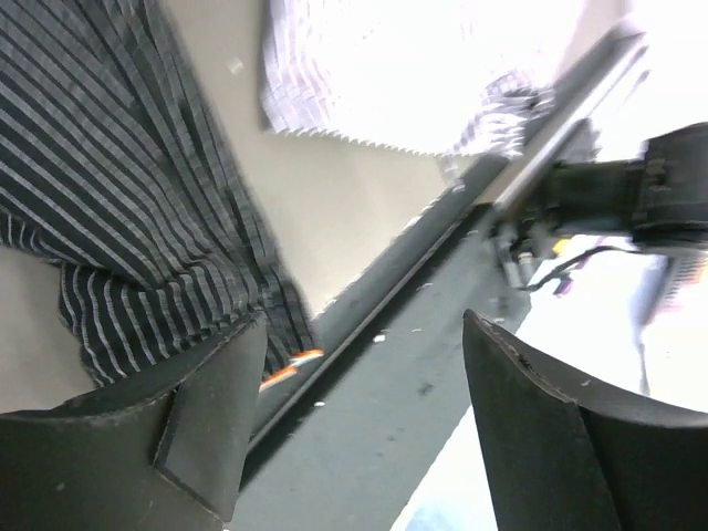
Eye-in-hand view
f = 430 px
How far laterally do the gripper fingers have to travel to be aligned with the cloth @ (124, 190)? Answer: left 7.5 centimetres
How far should the end effector advance along its axis to be level with the cloth @ (124, 190)? Answer: 2.2 centimetres
